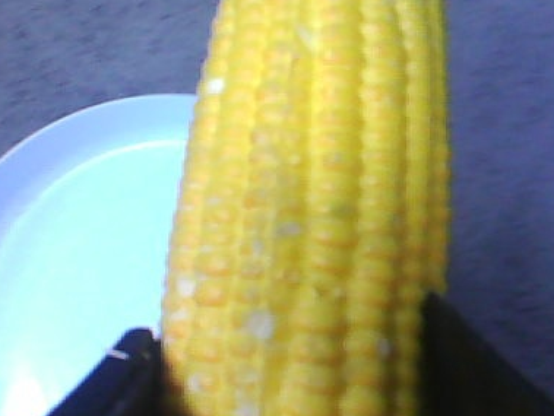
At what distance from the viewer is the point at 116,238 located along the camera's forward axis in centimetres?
29.1

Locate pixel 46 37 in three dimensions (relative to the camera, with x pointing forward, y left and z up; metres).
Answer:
(0.326, 0.105, 0.078)

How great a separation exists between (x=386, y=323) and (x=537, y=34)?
0.799ft

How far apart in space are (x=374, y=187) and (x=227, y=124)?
0.081 ft

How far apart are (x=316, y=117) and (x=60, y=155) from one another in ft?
0.704

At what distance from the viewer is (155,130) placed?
0.977 feet

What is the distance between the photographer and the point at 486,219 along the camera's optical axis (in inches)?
11.10

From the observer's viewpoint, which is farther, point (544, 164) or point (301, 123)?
point (544, 164)

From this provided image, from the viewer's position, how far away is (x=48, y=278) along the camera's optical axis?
0.949 ft

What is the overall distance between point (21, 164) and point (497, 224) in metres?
0.191

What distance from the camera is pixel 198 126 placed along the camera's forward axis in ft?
0.382

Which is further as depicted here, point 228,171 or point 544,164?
point 544,164

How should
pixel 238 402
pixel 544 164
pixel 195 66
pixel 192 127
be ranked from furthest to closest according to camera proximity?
1. pixel 195 66
2. pixel 544 164
3. pixel 192 127
4. pixel 238 402

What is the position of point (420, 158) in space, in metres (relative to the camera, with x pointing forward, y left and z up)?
(0.108, -0.022, 0.007)

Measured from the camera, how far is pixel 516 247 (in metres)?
0.277

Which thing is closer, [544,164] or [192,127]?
[192,127]

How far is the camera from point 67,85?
12.51 inches

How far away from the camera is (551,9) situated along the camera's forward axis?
12.12 inches

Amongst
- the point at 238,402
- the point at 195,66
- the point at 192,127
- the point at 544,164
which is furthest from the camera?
the point at 195,66

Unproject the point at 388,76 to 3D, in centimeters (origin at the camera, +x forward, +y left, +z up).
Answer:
(10.8, -1.7, 2.0)

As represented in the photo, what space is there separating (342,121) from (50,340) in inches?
8.35

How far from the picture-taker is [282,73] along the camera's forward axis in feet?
0.354
